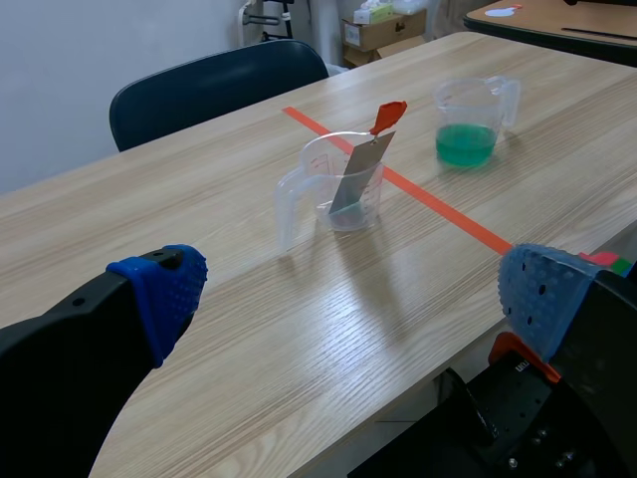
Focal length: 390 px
1. Please report the distance between the lens and the spot at 542,274. Answer in a sentence.
The camera is 9.6 centimetres from the spot at 542,274.
2. How far away from the viewer does the strip @ 357,173 sit? Tell me briefly.
38.6 centimetres or so.
3. Is the spot at 222,182 farther from the camera than the spot at 249,238, or is it the other way around? Answer in a sentence.
The spot at 222,182 is farther.
4. Estimate how far from the lens the spot at 344,96 is. Tell me briefly.
About 72.3 centimetres.
5. Please report the distance between the lens and the spot at 356,78. Answer in a sentence.
The spot at 356,78 sits about 78.2 centimetres away.
6. Can you estimate how far the spot at 344,96 is from the strip @ 357,173? Tell me briefly.
Roughly 39.6 centimetres.
7. Tell me if the spot at 89,153 is beyond 48 centimetres from the camera. True or false?
True
8. Please report the distance between the lens and the spot at 452,196. Answer in a sentence.
The spot at 452,196 sits about 47.4 centimetres away.
